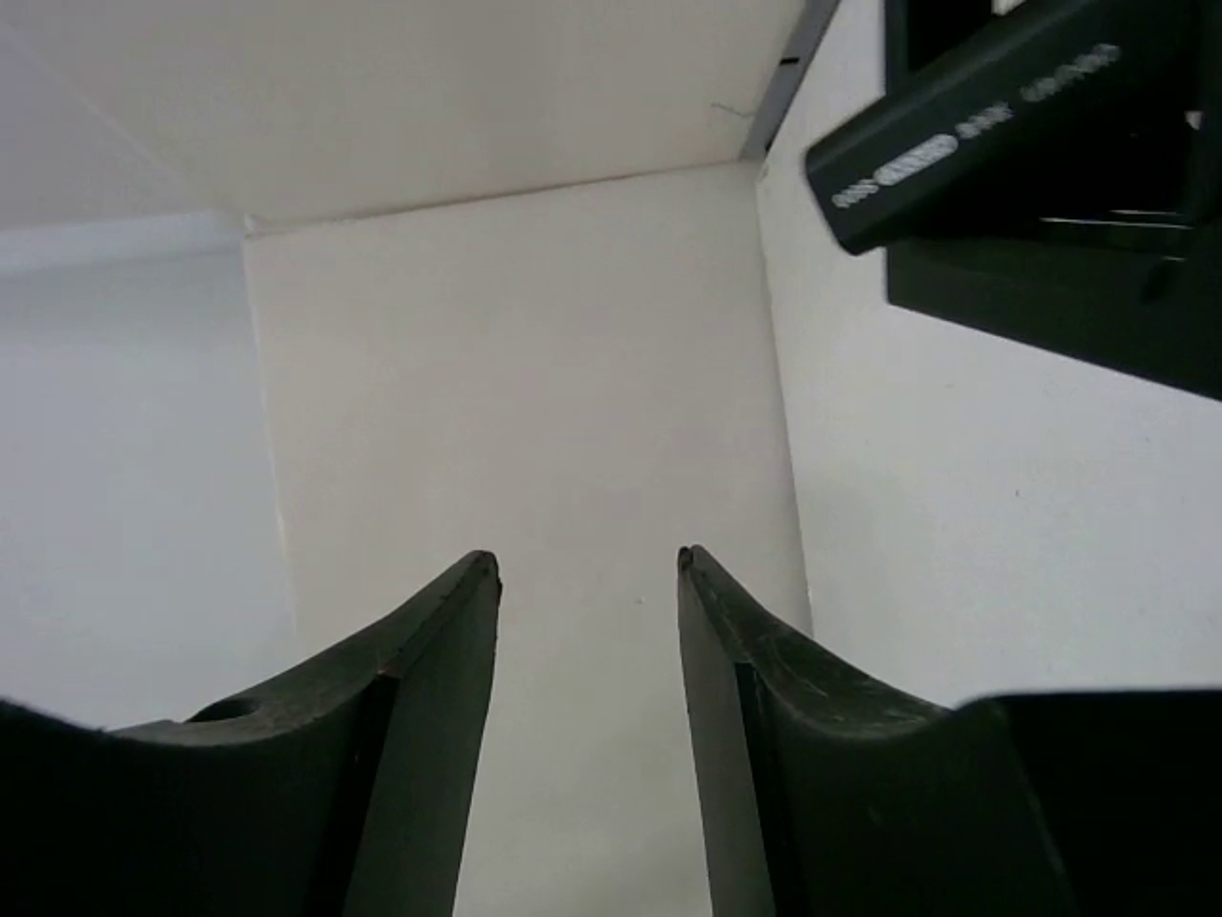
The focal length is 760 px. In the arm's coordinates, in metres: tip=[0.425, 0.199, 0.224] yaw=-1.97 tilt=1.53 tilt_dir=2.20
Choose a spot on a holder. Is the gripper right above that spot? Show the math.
Holder: at (1070, 172)
Going straight down, the gripper lands: right of the picture
Gap right in the picture ≈ -0.065 m
Gap up in the picture ≈ 0.005 m
Picture right, in the arm's axes = (cos(yaw), sin(yaw)) = (cos(-1.97), sin(-1.97)) = (-0.389, -0.921)
Picture up, in the arm's axes = (-sin(yaw), cos(yaw)) = (0.921, -0.389)
Move = gap right × picture right + gap up × picture up = -0.065 × (-0.389, -0.921) + 0.005 × (0.921, -0.389) = (0.030, 0.058) m
Goal = tip + move = (0.425, 0.199) + (0.030, 0.058) = (0.455, 0.257) m
Length of the move = √(0.030² + 0.058²) = 0.065 m
Lined up (within 0.02 m)? 0.065 ≥ 0.02, so no
